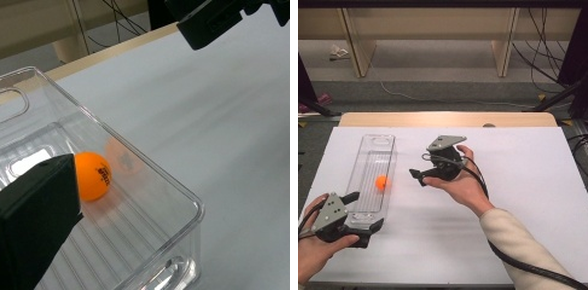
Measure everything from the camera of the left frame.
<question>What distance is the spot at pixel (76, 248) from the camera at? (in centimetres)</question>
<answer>I'd say 20.9 centimetres.</answer>
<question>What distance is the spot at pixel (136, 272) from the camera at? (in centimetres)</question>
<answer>I'd say 11.6 centimetres.</answer>
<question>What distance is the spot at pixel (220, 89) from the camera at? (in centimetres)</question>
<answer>I'd say 35.1 centimetres.</answer>
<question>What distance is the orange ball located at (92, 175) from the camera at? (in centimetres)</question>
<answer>I'd say 21.7 centimetres.</answer>
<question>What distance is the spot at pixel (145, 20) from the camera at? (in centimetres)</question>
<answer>I'd say 156.1 centimetres.</answer>
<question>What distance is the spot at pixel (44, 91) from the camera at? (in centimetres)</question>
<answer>I'd say 30.4 centimetres.</answer>
